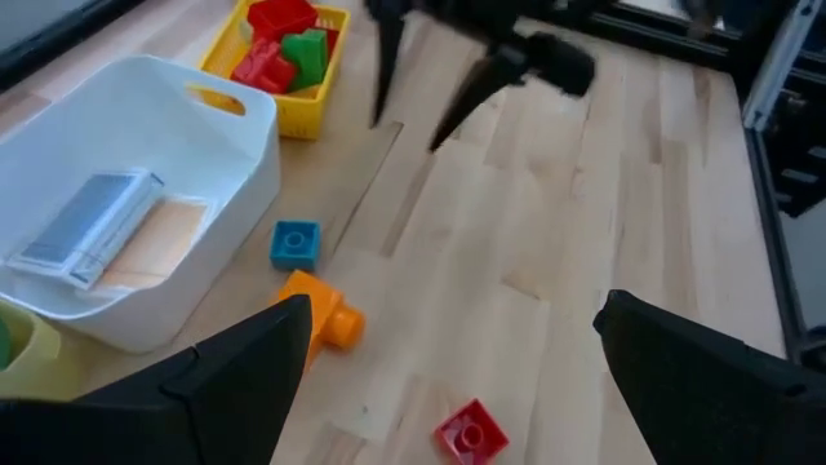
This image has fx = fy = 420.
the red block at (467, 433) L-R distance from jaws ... Right by 21 mm
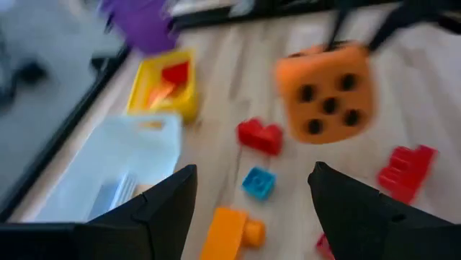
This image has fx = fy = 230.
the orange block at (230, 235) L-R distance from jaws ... Left by 12 mm
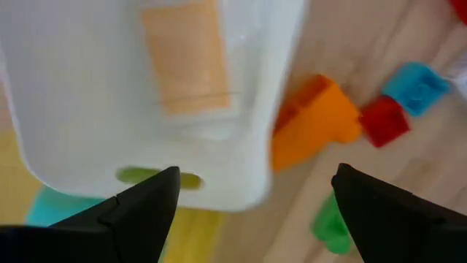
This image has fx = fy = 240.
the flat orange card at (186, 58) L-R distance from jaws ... Left by 45 mm
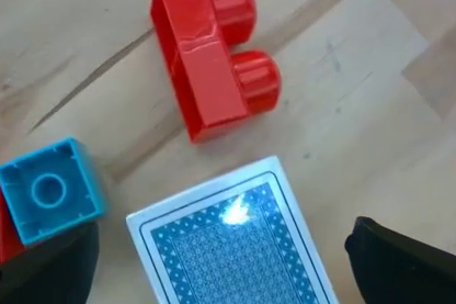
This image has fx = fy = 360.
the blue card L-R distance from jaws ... Right by 10 mm
